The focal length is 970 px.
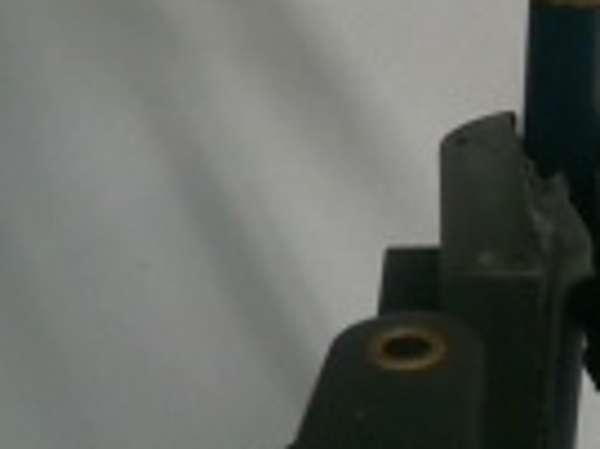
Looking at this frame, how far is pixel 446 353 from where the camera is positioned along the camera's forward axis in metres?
0.072

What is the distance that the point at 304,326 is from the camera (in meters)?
0.194

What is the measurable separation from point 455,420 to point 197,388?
13.0 centimetres

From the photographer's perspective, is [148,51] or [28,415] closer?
[28,415]

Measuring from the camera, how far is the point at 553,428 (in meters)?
0.085

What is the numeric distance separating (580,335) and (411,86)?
138 millimetres

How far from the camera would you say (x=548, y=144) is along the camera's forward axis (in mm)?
94

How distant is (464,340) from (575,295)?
18 millimetres

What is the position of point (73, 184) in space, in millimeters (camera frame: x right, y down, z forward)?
(-47, -9, 217)

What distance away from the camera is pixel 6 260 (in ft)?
0.688

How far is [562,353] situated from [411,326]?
1.8 centimetres

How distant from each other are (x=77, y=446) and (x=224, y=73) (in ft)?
0.285

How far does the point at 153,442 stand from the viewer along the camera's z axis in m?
0.186

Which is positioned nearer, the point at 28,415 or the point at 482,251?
the point at 482,251

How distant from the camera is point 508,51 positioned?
219mm

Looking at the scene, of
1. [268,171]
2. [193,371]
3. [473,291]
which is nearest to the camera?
[473,291]

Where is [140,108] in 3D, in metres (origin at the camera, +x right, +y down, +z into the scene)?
(-0.035, -0.026, 0.224)

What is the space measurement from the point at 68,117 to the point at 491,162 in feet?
0.491

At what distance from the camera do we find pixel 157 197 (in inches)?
8.36

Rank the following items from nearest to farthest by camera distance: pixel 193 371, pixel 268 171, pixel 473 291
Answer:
pixel 473 291, pixel 193 371, pixel 268 171

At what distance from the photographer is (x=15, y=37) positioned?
239mm

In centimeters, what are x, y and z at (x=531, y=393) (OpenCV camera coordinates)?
(1.9, 1.4, 7.7)

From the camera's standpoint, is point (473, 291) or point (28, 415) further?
point (28, 415)
